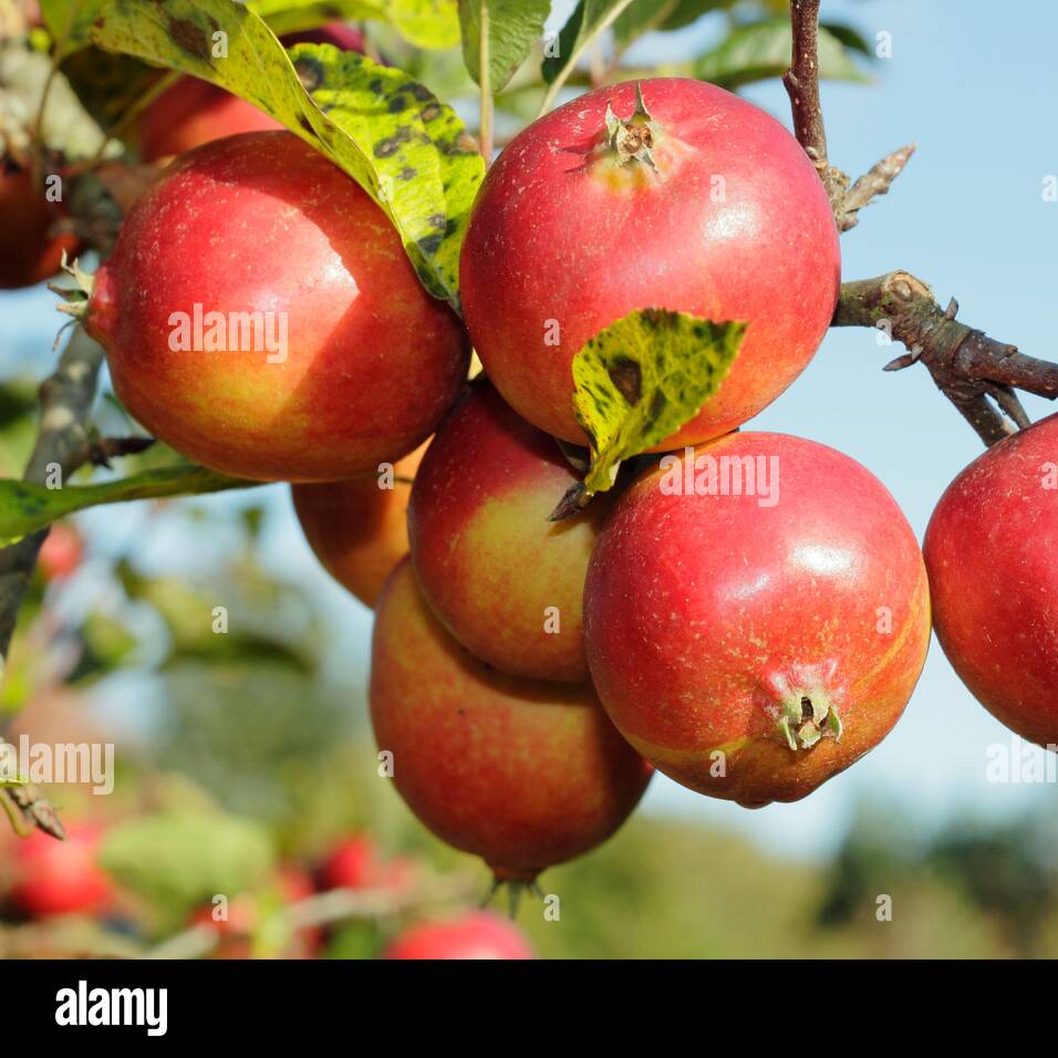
Give me the range from the camera to the yellow-green leaf seen at (x=646, y=383).
Answer: 12.3 inches
What's the distance from my viewpoint to pixel (x=532, y=385)?
Answer: 13.3 inches
Tell me if pixel (x=794, y=280) is nearer to the camera than 6 inches.
Answer: nope
If I'm looking through this camera, how far away is pixel (x=838, y=528)?
Answer: 13.0 inches
More than 28 inches between the camera and pixel (x=548, y=364)?
Answer: nope
Distance between the yellow-green leaf seen at (x=646, y=383) and pixel (x=532, y=385) please
Answer: 1.3 inches
